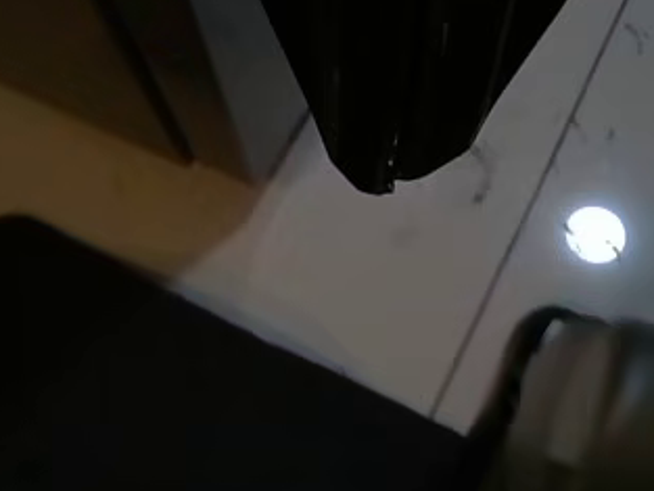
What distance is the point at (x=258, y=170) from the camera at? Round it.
70 cm
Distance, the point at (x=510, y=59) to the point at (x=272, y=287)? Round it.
61 cm
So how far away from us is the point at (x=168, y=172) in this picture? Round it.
73 cm
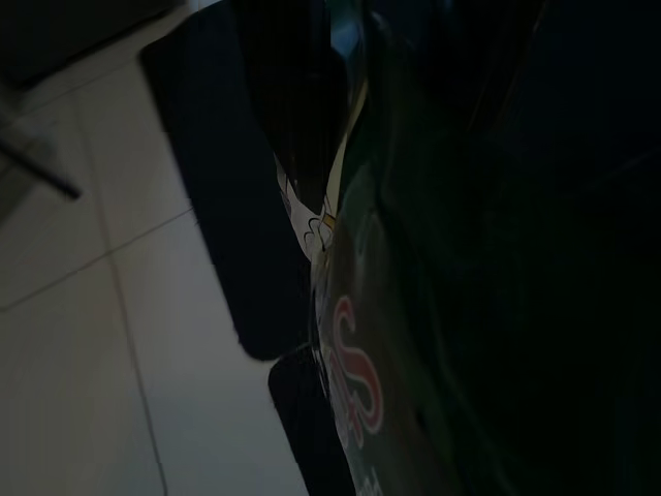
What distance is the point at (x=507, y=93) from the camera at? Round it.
7 cm
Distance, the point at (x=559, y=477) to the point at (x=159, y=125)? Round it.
87 cm
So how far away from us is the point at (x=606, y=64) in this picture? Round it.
7 cm
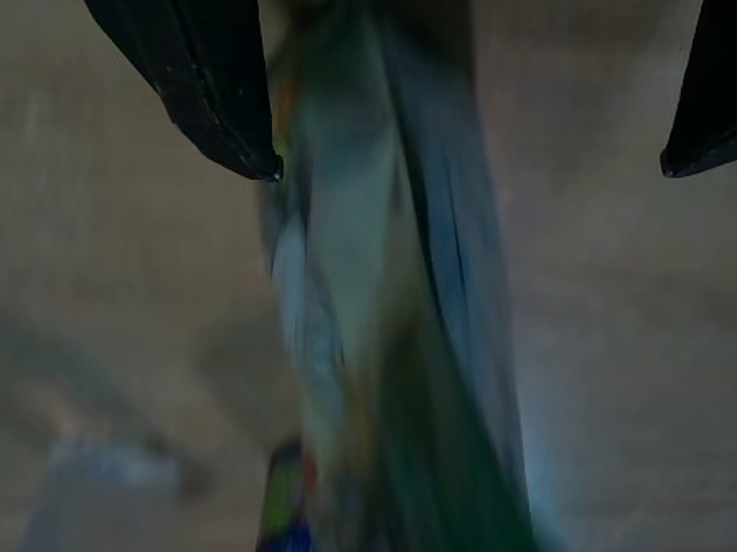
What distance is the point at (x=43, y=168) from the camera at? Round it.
17 cm
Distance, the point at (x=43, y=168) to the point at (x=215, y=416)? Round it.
14 cm
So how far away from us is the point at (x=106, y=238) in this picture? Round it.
20 cm
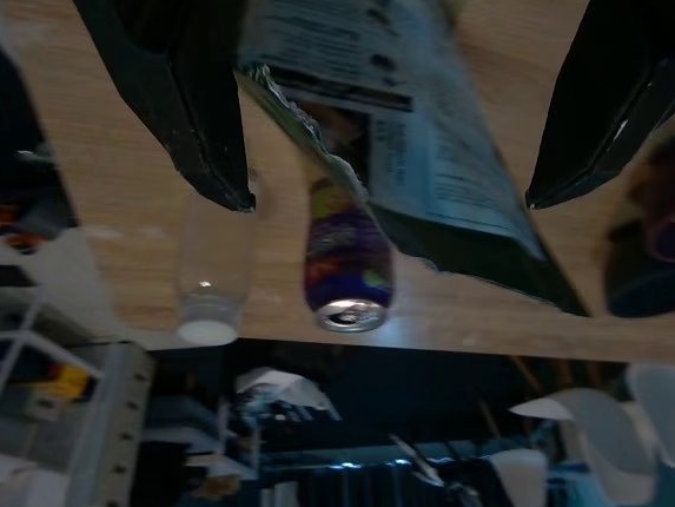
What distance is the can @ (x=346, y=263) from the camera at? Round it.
31 cm
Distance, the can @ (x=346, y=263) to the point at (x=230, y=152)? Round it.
22 cm
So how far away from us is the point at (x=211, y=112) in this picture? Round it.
8 cm
